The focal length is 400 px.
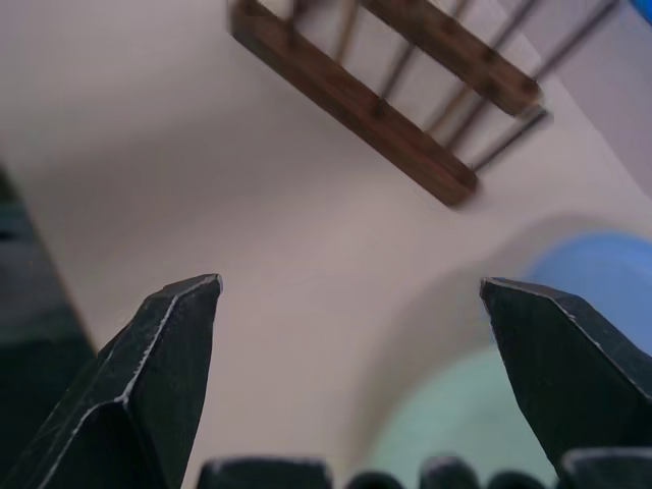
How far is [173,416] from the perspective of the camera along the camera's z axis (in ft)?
0.227

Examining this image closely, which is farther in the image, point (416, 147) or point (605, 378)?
point (416, 147)

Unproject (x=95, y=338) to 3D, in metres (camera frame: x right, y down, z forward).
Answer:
(-0.121, 0.049, 0.215)

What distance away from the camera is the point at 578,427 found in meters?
0.068

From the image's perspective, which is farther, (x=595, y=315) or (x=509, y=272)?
(x=509, y=272)

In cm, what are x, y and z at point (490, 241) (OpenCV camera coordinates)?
(12.1, -0.4, 28.6)

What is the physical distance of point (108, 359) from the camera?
0.063 metres

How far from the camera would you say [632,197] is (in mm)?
327

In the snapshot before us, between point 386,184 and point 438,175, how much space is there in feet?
0.116

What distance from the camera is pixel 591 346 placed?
6.5 cm

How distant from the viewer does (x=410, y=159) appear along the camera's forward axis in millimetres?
272

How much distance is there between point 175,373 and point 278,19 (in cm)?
27.3

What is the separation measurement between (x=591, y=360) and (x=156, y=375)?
0.071 meters

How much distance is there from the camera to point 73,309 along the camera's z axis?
0.714ft

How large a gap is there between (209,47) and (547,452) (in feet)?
0.963

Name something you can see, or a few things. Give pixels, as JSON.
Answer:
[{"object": "rack", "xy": [397, 87]}, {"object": "blue plate", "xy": [601, 281]}, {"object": "green plate", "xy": [458, 432]}]

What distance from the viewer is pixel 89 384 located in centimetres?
5.9
